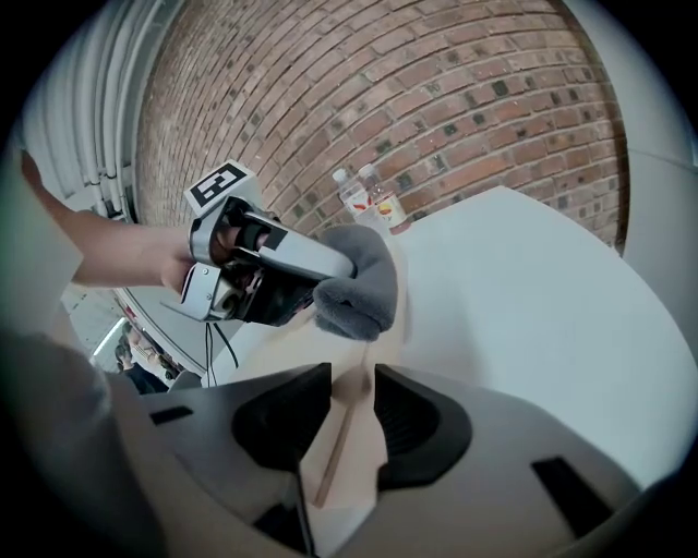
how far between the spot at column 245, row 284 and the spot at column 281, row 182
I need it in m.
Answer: 0.515 m.
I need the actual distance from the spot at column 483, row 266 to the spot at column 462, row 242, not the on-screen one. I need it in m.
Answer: 0.082 m.
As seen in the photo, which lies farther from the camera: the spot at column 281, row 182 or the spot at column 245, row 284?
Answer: The spot at column 281, row 182.
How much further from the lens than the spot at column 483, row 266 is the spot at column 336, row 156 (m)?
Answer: 0.231 m.
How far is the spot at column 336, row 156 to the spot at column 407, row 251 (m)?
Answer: 0.352 m.
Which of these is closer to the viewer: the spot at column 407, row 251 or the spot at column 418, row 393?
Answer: The spot at column 418, row 393.
